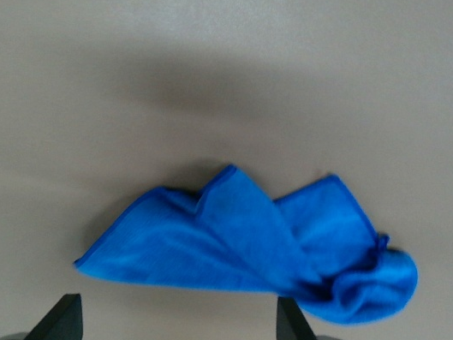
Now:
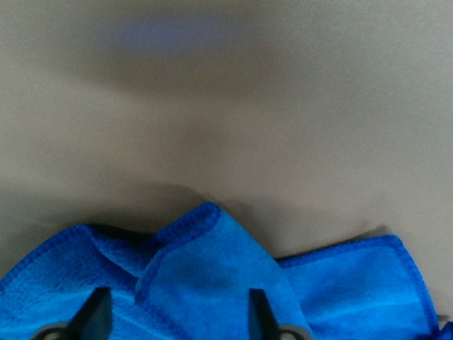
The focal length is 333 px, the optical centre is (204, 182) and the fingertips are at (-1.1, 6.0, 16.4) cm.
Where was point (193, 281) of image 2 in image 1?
[225, 211]
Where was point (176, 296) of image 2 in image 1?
[216, 220]
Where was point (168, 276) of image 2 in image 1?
[210, 209]
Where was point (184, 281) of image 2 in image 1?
[220, 211]
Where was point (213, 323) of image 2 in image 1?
[240, 236]
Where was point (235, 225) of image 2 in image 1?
[245, 176]
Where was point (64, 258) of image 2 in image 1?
[150, 206]
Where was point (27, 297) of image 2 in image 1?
[129, 232]
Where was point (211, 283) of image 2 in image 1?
[236, 210]
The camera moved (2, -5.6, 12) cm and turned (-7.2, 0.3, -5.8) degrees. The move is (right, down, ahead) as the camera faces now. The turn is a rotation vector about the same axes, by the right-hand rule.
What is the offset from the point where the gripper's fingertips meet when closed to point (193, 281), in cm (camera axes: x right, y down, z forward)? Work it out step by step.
In image 1: (225, 211)
Lens distortion: small
Corrected for the turn = (225, 211) rotated by (7.2, -0.3, 5.8) degrees = (222, 171)
Parallax in y = 171 - 281 = -110 px
Pixels from centre = 171 - 182 = -11 px
Depth = (focal length · move down - pixels from centre · move ahead) / parallax = (333 · (-5.6) - (-11) · 12) / (-110) = (-1864.8 - (-132)) / (-110) = -1732.8 / (-110) = 15.8 cm
Right of the camera = (x - centre x) · depth / focal length = (193 - 204) · 15.8 / 333 = -0.5 cm
Down from the camera = (y - centre y) · depth / focal length = (281 - 182) · 15.8 / 333 = 4.7 cm
From the fingertips = (right, down, depth) - fingertips = (-0.5, 4.7, 15.8) - (-1.1, 6.0, 16.4) = (0.6, -1.3, -0.6) cm
Between the fingers? maybe
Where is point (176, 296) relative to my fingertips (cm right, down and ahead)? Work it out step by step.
In image 1: (216, 220)
Lens distortion: small
Corrected for the turn = (216, 220) rotated by (7.2, -0.3, 5.8) degrees = (212, 179)
Parallax in y = 179 - 296 = -117 px
Pixels from centre = 179 - 182 = -3 px
Depth = (focal length · move down - pixels from centre · move ahead) / parallax = (333 · (-5.6) - (-3) · 12) / (-117) = (-1864.8 - (-36)) / (-117) = -1828.8 / (-117) = 15.6 cm
Right of the camera = (x - centre x) · depth / focal length = (176 - 204) · 15.6 / 333 = -1.3 cm
Down from the camera = (y - centre y) · depth / focal length = (296 - 182) · 15.6 / 333 = 5.3 cm
From the fingertips = (right, down, depth) - fingertips = (-1.3, 5.3, 15.6) - (-1.1, 6.0, 16.4) = (-0.2, -0.7, -0.8) cm
Between the fingers? yes
